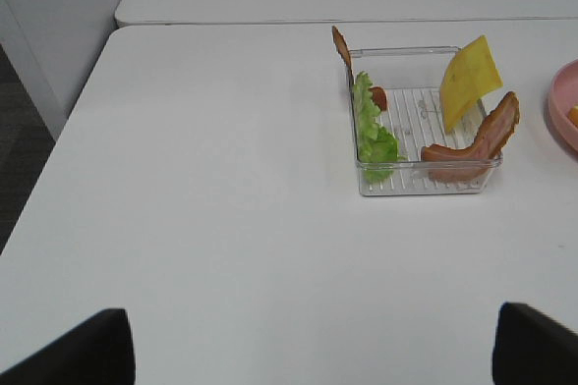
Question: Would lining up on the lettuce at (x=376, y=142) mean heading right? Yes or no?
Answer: yes

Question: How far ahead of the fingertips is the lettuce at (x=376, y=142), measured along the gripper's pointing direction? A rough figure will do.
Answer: Still 37 centimeters.

